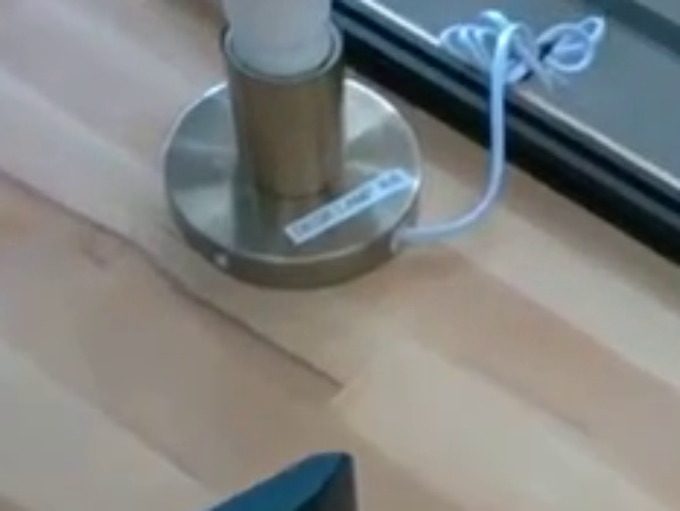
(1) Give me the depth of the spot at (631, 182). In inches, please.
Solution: 15.2 in
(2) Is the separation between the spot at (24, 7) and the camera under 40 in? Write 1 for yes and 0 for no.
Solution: 1
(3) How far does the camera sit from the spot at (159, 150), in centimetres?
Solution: 41.7 cm
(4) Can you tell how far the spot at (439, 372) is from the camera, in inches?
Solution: 13.8 in
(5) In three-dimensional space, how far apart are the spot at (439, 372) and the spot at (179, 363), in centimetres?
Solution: 9.1 cm
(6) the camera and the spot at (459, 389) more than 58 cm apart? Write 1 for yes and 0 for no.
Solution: 0
